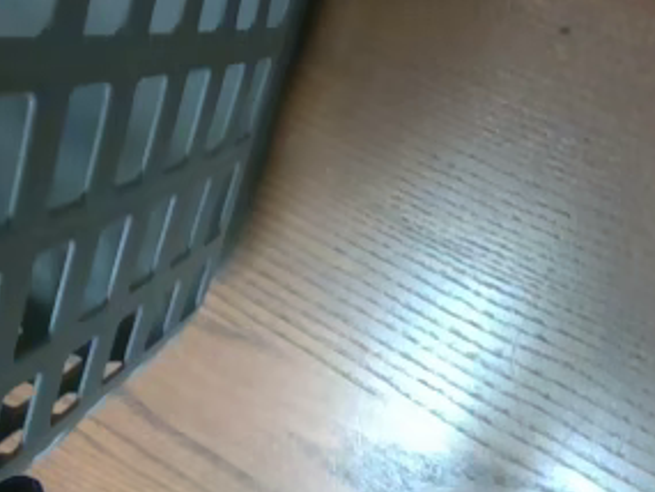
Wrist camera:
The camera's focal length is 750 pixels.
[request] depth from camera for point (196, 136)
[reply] 0.208 meters
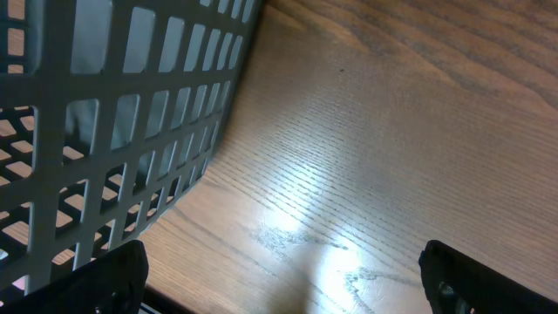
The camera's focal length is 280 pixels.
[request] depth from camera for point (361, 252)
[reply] 0.291 meters
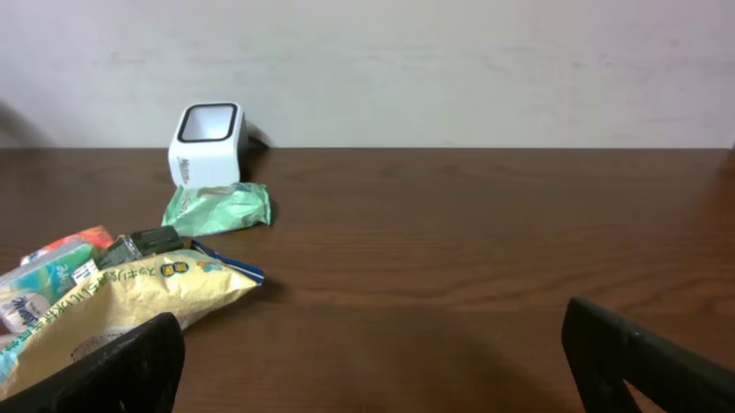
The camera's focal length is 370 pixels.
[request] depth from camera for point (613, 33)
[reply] 0.507 meters
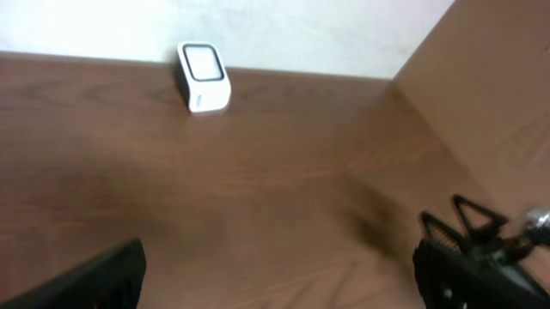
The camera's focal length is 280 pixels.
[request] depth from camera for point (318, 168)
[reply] 0.625 meters
